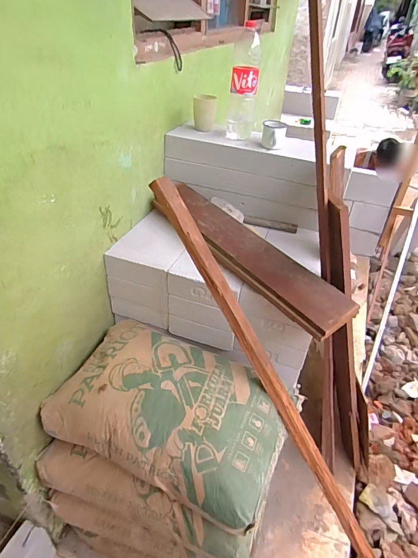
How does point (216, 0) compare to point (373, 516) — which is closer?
point (373, 516)

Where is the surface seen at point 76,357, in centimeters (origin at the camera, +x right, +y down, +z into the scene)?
(-37.8, 22.5, 105.9)

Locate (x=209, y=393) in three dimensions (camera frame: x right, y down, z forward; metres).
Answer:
(0.001, 0.271, 0.873)

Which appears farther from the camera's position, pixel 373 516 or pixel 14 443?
pixel 373 516

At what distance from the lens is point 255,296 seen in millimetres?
974

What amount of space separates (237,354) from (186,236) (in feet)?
1.450

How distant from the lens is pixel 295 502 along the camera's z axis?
1.499m

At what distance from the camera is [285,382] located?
1107 mm

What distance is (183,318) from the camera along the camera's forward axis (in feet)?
3.557

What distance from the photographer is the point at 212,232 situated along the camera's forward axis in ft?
3.448

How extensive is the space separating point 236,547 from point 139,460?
29.3cm

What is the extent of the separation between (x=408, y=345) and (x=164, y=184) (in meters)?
2.076

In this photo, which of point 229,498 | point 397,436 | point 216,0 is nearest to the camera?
point 229,498

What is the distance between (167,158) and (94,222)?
16.86 inches

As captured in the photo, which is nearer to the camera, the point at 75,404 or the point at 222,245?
the point at 75,404

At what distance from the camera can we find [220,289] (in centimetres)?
82.8

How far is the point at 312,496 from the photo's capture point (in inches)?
58.34

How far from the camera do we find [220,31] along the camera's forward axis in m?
1.673

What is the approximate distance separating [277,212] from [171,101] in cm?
51.2

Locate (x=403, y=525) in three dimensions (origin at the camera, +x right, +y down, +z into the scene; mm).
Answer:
(773, 979, 1471)

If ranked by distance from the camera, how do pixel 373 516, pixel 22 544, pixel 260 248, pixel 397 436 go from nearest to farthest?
pixel 260 248, pixel 22 544, pixel 373 516, pixel 397 436

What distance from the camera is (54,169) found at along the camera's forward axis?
0.794m

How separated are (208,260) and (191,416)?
35.1cm
